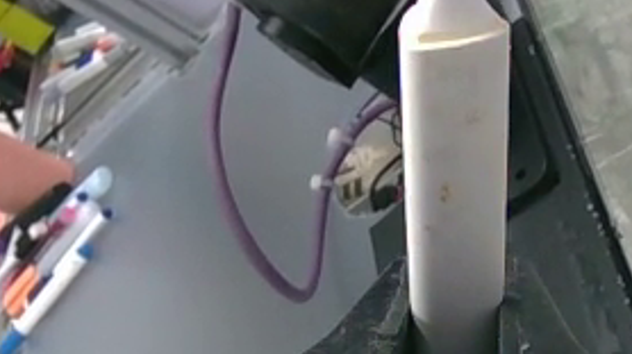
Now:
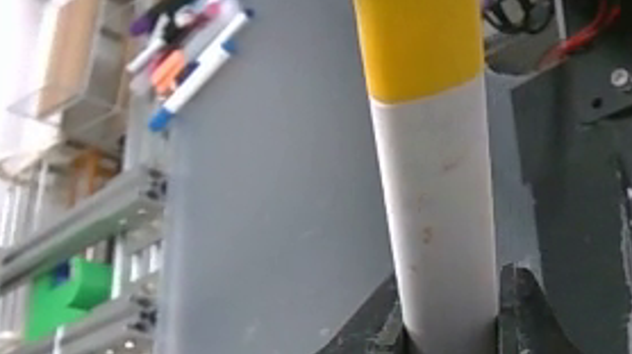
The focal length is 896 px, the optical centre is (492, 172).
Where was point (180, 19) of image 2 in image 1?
[34, 230]
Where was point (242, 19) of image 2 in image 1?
[99, 220]
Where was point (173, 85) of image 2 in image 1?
[26, 302]
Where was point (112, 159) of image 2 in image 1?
out of view
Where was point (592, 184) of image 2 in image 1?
hidden
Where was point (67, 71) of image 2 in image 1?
out of view
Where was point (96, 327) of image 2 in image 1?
out of view
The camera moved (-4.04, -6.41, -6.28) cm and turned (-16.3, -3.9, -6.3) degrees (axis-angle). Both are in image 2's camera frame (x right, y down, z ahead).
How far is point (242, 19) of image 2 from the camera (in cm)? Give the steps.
Match in image 1: (99, 220)
Lens distortion: small
Corrected for the turn = (99, 220) rotated by (16.3, 3.9, 6.3) degrees = (170, -77)
Shift in y = -77 - 19 = -96 px
Pixels from centre = -77 - 172 = -249 px
Depth = (focal length · move down - pixels from centre · move ahead) / shift = (896 · (-6.41) - (-249) · (-6.28)) / (-96) = (-5743.36 - 1563.72) / (-96) = -7307.08 / (-96) = 76.1 cm
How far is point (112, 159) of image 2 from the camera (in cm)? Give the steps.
Match in image 1: out of view, so can't triangulate
Estimated depth ≈ 219.7 cm
